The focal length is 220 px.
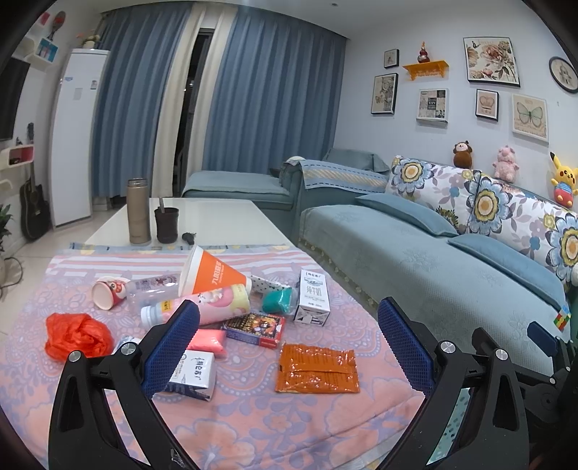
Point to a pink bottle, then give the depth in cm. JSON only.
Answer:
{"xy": [213, 307], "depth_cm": 29.5}

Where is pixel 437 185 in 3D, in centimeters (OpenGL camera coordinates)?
(85.3, 31.0, -105.4)

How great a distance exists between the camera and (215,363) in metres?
0.255

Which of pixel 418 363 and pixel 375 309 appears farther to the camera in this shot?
pixel 375 309

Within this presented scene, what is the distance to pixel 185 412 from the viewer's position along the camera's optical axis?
0.570ft

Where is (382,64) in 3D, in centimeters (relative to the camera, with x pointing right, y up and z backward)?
(96.0, 180.4, -161.1)

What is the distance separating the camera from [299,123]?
2.289m

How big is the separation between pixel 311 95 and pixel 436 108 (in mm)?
1514

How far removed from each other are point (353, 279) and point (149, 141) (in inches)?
88.86

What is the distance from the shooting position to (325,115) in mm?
2373

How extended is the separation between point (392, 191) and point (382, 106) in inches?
41.13

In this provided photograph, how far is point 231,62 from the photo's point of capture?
1.774 m

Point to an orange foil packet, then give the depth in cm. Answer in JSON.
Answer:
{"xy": [318, 369], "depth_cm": 25.9}

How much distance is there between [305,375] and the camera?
25.0 cm

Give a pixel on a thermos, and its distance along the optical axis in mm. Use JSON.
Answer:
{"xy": [138, 211], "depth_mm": 503}

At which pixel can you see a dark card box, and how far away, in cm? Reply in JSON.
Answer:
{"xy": [254, 328], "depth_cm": 31.6}

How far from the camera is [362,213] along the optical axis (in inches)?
44.28

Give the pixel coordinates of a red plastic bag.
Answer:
(77, 336)

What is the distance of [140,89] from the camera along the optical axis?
1.518m

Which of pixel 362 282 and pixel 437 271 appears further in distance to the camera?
pixel 362 282

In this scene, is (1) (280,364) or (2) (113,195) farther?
(2) (113,195)

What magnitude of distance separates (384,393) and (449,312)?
42.0 cm

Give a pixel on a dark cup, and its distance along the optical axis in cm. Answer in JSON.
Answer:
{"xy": [167, 224], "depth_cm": 56.5}
